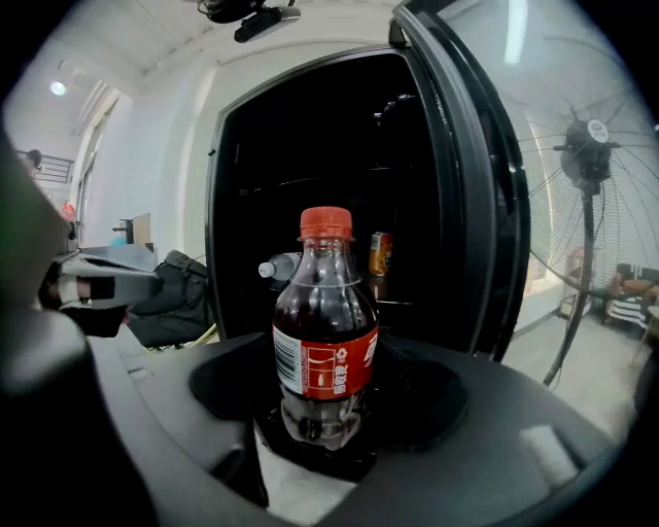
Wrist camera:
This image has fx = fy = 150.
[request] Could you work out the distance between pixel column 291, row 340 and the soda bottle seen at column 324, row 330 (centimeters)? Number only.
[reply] 1.6
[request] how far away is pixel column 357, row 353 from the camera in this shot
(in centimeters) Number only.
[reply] 6.3
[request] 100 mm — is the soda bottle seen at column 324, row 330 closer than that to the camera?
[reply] yes
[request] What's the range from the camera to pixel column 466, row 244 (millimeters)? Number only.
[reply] 109
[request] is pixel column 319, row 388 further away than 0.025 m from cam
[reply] yes
